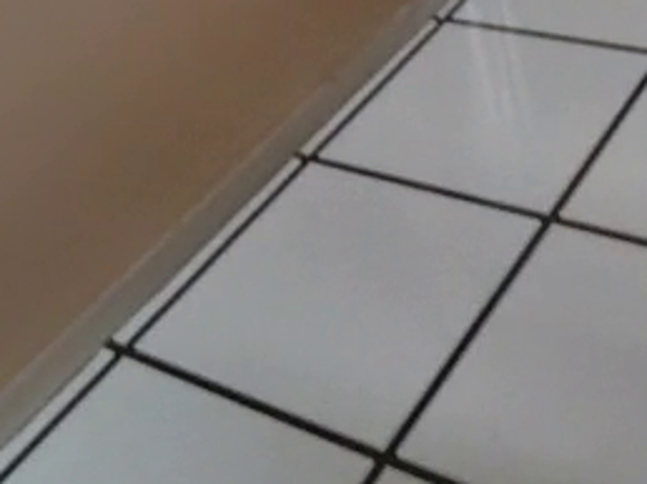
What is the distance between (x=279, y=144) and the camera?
0.437 meters

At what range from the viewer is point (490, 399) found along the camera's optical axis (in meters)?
0.271

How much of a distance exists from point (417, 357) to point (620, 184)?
0.309 feet

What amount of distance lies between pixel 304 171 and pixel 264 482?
5.30 inches

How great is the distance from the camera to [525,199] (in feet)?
1.077

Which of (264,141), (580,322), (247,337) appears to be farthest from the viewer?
(264,141)

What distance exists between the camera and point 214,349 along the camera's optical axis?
0.314 meters

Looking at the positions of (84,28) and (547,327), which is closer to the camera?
(547,327)

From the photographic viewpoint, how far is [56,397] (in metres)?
0.317

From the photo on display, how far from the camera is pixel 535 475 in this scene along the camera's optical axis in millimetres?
249

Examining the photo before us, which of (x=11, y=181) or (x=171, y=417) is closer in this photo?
(x=171, y=417)

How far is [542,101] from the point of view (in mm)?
366

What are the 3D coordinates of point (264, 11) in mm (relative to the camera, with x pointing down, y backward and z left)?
(-103, -451, 25)

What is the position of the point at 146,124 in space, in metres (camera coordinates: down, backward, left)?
(-0.048, -0.413, 0.070)

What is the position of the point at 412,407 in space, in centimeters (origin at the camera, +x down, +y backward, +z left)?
(4.6, -27.6, -2.5)

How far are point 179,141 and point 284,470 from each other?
192mm

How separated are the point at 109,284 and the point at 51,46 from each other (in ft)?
0.313

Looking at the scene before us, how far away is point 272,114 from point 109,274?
11.0 centimetres

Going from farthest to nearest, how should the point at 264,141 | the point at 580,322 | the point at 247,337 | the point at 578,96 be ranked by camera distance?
the point at 264,141 > the point at 578,96 > the point at 247,337 > the point at 580,322

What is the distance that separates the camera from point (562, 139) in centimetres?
34.6

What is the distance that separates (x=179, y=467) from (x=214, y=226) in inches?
5.28

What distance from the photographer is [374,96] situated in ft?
1.301

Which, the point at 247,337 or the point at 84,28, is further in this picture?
the point at 84,28
